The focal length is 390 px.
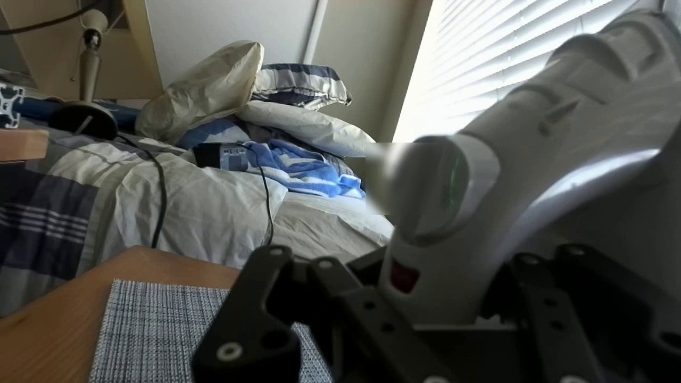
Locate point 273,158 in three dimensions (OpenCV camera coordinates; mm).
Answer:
(-200, -103, 1112)

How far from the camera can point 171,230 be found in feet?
2.189

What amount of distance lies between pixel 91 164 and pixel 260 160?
44.1 centimetres

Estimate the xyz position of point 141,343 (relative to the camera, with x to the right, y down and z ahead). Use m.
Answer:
(-0.131, 0.097, 0.254)

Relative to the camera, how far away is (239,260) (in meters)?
0.680

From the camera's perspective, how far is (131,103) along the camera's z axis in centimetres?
120.9

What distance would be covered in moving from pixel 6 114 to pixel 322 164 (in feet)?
2.801

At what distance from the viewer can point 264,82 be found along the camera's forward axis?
55.14 inches

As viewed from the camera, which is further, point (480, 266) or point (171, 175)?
point (171, 175)

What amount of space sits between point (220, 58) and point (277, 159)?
325 millimetres

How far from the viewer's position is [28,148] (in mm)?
369

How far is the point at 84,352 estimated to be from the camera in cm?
23.1

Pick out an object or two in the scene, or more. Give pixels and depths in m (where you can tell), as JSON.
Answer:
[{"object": "bed", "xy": [186, 207], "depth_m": 0.689}, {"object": "handle", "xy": [489, 201]}]

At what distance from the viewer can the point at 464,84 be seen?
1.205 metres

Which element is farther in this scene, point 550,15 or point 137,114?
point 137,114

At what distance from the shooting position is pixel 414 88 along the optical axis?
5.642ft

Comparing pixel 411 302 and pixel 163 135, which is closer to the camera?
pixel 411 302

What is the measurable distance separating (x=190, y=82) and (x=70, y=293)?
3.086 ft
